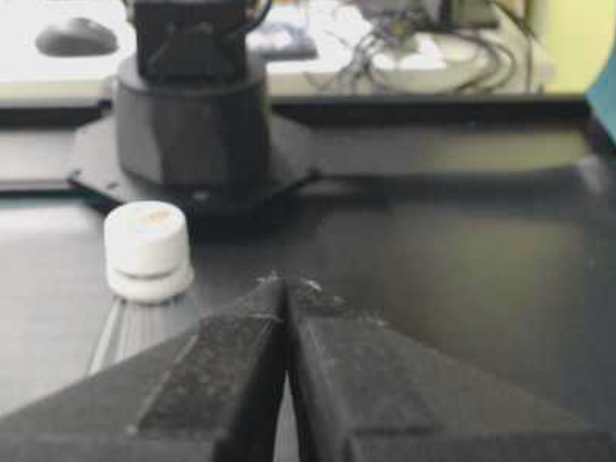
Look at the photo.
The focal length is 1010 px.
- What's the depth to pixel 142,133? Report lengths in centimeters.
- It's roughly 76.6 centimeters from the lens.
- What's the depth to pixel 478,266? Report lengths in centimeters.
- It's roughly 74.9 centimeters from the lens.
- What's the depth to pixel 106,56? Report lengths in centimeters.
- It's roughly 119.4 centimeters from the lens.
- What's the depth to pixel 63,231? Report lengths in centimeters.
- It's roughly 77.7 centimeters from the lens.
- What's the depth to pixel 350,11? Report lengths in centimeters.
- It's roughly 141.0 centimeters from the lens.
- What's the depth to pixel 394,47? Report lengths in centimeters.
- It's roughly 129.6 centimeters from the lens.
